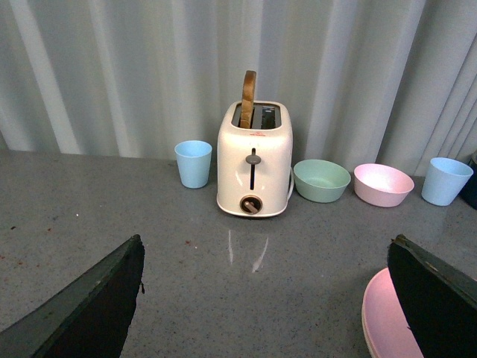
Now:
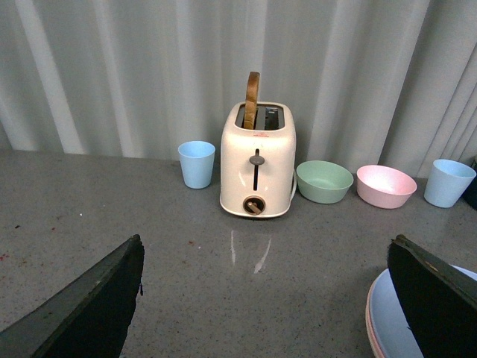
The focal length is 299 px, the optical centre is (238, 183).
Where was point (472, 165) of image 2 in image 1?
[470, 163]
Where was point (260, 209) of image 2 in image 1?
[257, 209]
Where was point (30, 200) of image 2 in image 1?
[26, 200]
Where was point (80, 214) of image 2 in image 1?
[77, 214]
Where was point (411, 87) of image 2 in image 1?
[408, 85]
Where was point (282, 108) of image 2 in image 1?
[278, 107]
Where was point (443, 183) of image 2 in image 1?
[441, 181]
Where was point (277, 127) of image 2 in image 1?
[274, 126]
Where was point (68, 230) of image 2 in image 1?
[65, 231]
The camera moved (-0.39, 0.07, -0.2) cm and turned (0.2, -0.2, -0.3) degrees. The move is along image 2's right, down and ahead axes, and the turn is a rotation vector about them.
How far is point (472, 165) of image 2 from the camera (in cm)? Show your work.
In image 1: (470, 163)
Lens distortion: small
With the camera's turn undone = (470, 163) rotated by (-0.2, 0.2, 0.3) degrees = (472, 165)
Parallax in x = 472 - 472 = 0 px, too small to triangulate
Depth ≈ 66.1 cm
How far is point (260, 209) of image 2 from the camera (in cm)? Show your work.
In image 1: (257, 209)
Lens distortion: small
With the camera's turn undone = (257, 209) rotated by (-0.2, 0.2, 0.3) degrees = (258, 210)
Parallax in x = 258 - 260 = -2 px, too small to triangulate
Depth ≈ 52.8 cm
